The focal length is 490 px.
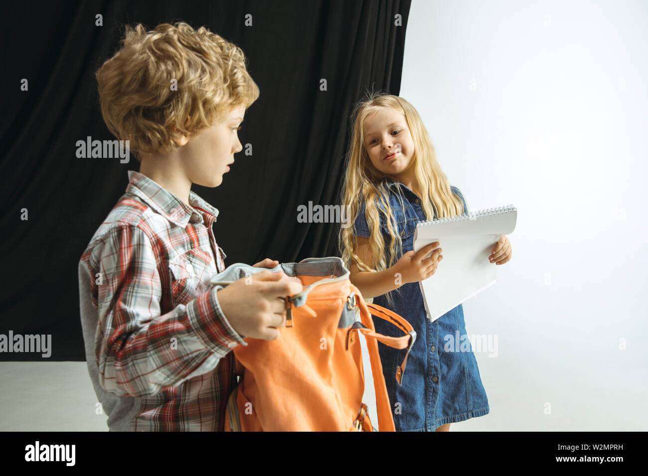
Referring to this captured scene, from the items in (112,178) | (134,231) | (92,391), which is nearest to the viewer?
(134,231)

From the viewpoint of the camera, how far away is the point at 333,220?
271 cm

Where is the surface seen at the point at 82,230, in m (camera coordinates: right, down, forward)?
(-1.29, -0.04, 2.60)

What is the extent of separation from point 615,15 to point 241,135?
7.19ft

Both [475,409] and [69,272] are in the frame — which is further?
[69,272]

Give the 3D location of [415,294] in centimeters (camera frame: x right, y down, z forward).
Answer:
(22, 14, 117)

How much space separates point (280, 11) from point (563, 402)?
7.49 ft

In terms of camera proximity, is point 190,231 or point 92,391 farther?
point 92,391

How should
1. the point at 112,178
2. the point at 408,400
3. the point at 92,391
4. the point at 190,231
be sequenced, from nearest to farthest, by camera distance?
the point at 190,231
the point at 408,400
the point at 92,391
the point at 112,178

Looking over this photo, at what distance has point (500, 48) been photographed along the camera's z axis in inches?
107

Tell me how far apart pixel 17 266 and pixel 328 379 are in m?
2.50

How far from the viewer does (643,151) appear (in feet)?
8.97

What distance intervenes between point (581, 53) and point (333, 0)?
55.9 inches

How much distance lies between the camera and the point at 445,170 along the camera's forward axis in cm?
269

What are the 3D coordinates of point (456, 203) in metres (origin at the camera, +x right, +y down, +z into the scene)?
(0.36, -0.09, 1.31)

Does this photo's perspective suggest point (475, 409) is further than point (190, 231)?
Yes

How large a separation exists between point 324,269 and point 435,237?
27 cm

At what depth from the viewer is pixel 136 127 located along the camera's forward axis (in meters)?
0.69

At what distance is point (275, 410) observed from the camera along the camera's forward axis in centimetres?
62

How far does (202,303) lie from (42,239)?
8.03 feet

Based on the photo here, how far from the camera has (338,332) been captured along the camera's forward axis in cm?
70

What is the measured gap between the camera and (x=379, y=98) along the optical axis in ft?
4.28

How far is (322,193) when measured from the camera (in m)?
2.69
